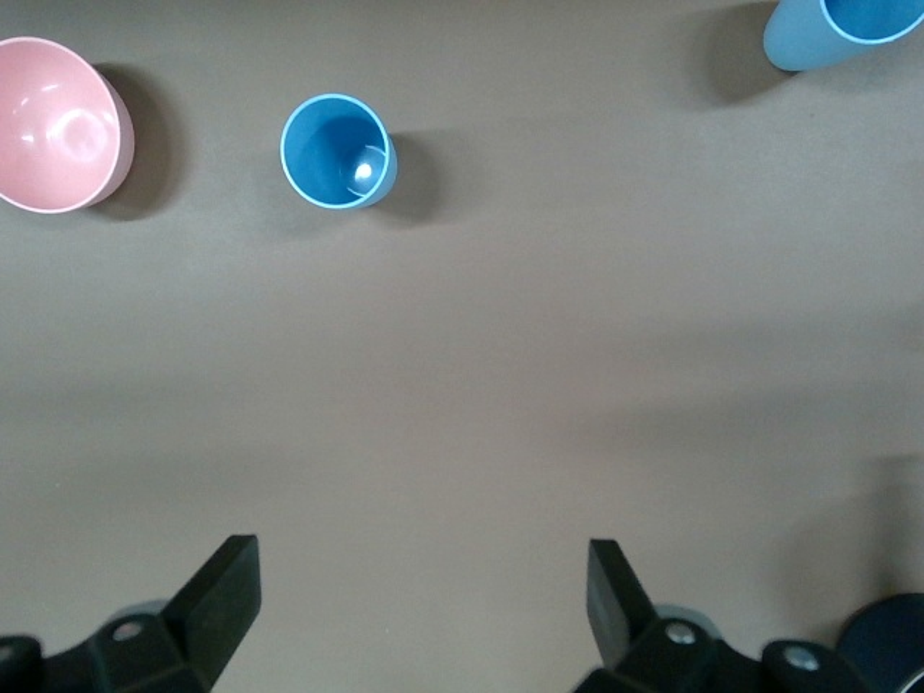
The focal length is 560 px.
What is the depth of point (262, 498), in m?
0.569
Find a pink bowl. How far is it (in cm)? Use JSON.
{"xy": [65, 123], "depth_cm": 49.0}
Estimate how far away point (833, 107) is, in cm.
47.3
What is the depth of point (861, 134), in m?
0.477
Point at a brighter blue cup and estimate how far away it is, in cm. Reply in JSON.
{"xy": [338, 158], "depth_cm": 48.0}
